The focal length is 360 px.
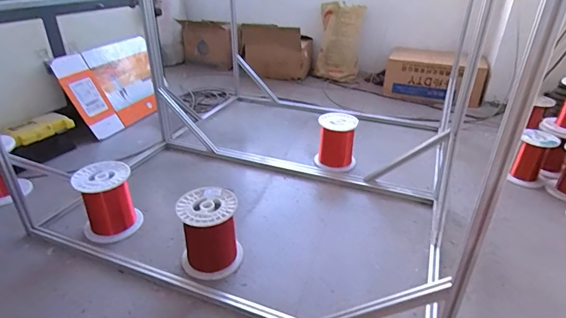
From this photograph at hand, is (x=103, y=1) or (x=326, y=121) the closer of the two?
(x=326, y=121)

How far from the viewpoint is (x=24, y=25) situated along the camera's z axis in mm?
1862

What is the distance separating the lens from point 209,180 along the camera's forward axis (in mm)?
1644

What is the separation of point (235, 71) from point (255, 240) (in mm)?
1524

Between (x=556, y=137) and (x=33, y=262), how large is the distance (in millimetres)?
2159

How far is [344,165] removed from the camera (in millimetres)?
1814

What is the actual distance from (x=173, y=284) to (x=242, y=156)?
85.2cm

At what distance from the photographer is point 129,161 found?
1.790 m

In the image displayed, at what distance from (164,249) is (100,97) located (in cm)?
115.6

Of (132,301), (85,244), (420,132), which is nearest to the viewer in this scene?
(132,301)

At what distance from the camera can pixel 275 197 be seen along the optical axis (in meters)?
1.609

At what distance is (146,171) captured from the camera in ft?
5.690

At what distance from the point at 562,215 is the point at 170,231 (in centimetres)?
155.0

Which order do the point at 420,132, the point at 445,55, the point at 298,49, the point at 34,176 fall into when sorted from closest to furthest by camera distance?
1. the point at 34,176
2. the point at 420,132
3. the point at 445,55
4. the point at 298,49

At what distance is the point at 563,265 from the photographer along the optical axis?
1.282m

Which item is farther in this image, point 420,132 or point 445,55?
point 445,55

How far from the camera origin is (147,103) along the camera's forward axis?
2.306m

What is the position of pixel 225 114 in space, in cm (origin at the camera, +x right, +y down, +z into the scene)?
(-36.3, -28.3, 229.1)

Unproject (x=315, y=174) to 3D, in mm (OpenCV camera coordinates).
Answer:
(160, 78, 1782)

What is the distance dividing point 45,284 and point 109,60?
4.544 ft

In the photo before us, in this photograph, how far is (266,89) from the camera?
265.0 centimetres

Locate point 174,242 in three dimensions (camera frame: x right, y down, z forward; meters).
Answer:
(-0.403, 0.310, 1.352)

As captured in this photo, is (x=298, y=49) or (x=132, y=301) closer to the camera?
(x=132, y=301)
